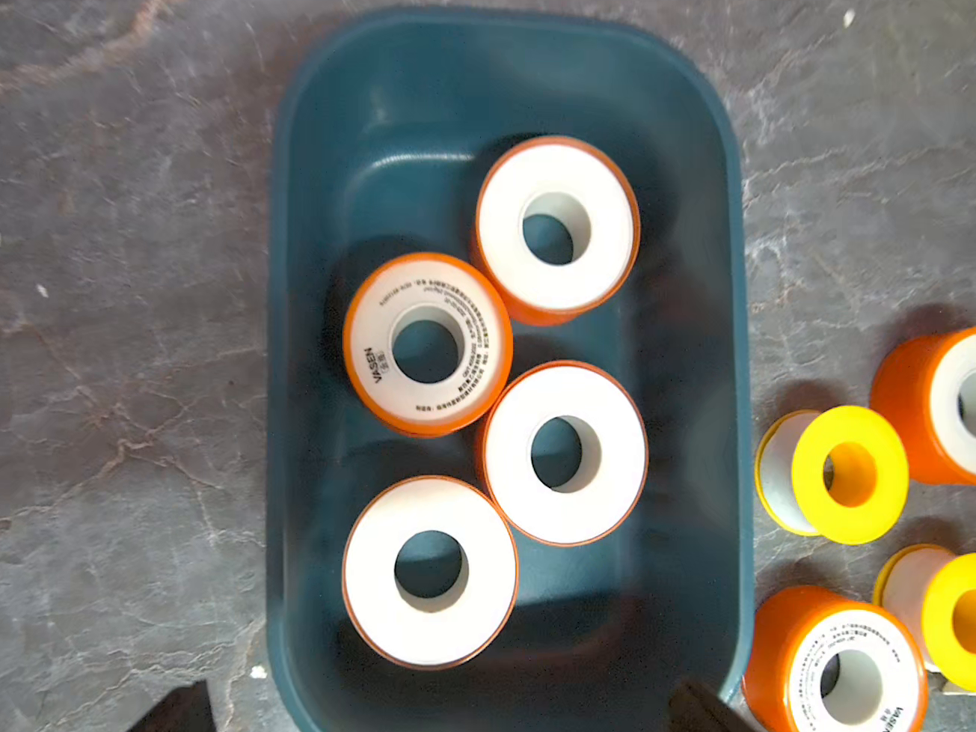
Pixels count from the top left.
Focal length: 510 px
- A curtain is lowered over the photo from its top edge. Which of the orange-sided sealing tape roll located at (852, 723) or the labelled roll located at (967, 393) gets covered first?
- the labelled roll
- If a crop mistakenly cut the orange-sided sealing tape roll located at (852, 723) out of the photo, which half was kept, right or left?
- left
